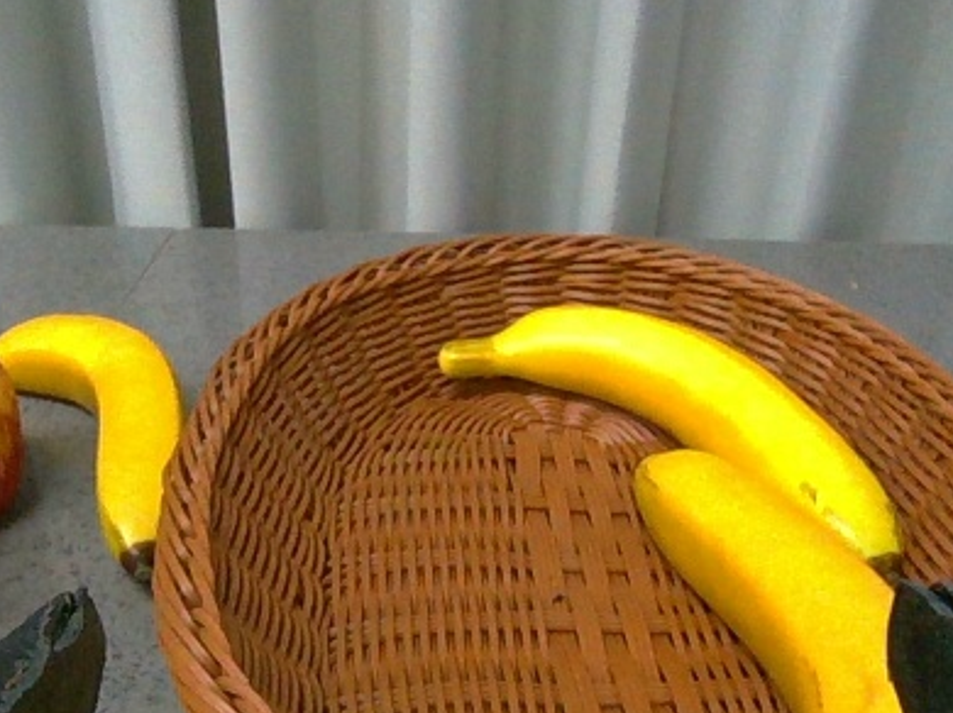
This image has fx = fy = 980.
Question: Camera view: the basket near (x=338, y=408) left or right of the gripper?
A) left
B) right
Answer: A) left

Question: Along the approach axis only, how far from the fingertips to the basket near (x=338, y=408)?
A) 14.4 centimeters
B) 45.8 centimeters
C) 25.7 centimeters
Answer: C) 25.7 centimeters

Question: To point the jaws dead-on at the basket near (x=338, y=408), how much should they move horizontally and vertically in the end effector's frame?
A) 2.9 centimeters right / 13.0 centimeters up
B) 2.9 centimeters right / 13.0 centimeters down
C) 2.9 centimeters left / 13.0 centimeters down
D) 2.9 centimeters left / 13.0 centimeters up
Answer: C) 2.9 centimeters left / 13.0 centimeters down

